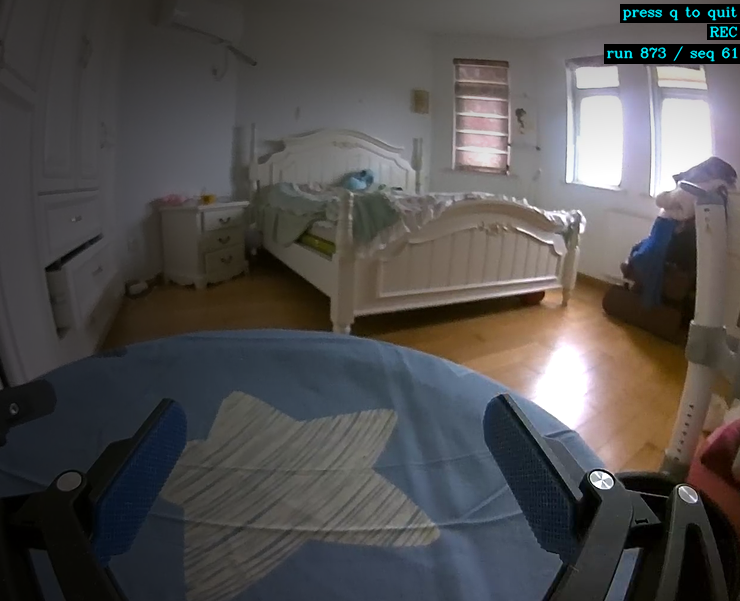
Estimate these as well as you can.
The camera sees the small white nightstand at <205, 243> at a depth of 238 cm.
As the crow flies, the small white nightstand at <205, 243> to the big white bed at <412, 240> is 152 cm.
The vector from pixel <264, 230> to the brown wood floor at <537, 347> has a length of 221 cm.
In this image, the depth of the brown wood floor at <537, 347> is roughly 178 cm.
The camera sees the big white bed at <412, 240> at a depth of 168 cm.
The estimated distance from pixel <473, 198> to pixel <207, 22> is 256 cm.
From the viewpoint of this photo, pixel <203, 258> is 238 cm away.
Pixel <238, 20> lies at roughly 248 cm from the camera.
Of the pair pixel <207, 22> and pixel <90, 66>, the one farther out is pixel <207, 22>.
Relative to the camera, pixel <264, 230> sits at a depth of 288 cm.
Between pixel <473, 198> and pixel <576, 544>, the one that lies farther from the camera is pixel <473, 198>.
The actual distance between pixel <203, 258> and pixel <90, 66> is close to 156 cm.
